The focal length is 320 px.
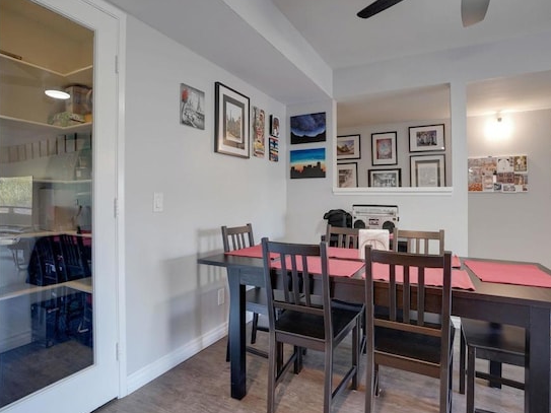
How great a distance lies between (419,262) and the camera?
1265mm

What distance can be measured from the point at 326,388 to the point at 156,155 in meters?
1.72

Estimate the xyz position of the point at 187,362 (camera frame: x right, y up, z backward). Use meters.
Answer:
(-0.63, -1.13, -2.32)

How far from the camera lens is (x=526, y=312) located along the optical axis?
4.18 ft

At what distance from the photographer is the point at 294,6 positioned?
2.26 metres

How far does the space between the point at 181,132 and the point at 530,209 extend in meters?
4.00

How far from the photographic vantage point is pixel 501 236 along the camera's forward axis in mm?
3801

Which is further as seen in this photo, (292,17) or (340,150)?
(340,150)

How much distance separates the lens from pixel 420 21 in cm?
241

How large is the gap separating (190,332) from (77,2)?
2.18 meters

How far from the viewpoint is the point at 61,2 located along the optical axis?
1619 mm

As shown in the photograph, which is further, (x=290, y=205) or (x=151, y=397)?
(x=290, y=205)

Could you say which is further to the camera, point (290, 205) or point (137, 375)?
point (290, 205)

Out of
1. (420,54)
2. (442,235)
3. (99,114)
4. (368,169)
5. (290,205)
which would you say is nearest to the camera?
(99,114)

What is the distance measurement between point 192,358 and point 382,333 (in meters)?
1.45

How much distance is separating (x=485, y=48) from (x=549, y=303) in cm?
249

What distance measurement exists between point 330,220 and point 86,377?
233cm

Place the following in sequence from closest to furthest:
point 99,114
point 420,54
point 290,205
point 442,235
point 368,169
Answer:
point 99,114, point 442,235, point 420,54, point 290,205, point 368,169

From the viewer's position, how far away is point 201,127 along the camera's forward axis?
2.51 m

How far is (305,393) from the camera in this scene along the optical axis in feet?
6.28

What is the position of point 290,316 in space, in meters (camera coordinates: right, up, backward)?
(0.09, -0.66, -1.91)

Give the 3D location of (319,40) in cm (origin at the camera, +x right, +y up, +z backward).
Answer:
(39, 146, -275)

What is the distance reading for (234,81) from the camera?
9.48 ft
